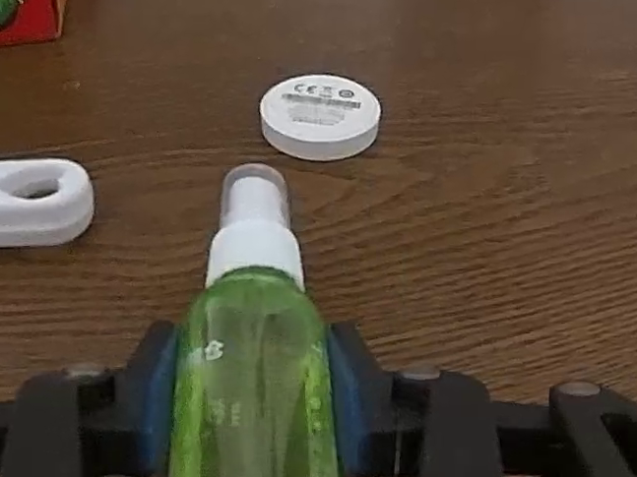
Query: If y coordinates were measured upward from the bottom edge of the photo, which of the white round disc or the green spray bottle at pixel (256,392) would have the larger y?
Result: the white round disc
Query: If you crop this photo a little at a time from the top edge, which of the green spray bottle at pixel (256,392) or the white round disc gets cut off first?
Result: the white round disc
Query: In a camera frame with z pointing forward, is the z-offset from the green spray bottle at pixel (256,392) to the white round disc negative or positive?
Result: positive
